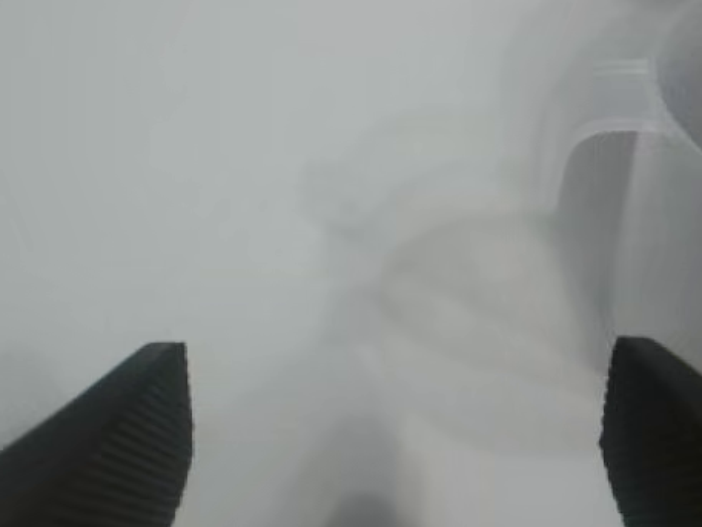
Along the viewing direction, how far away is the point at (324,16)?
Options: 30.9 cm | 44.4 cm | 21.6 cm
Answer: 30.9 cm
Answer this for the image: the point at (114,478) closer to the camera than the point at (533,188)?
Options: Yes | No
Answer: Yes
which one closer to camera, the point at (398,51) or the point at (642,358)?
Options: the point at (642,358) | the point at (398,51)
Answer: the point at (642,358)
What is the true 3D distance from the point at (533,188) to the point at (398,51)?
Options: 14.4 cm | 8.4 cm
Answer: 8.4 cm
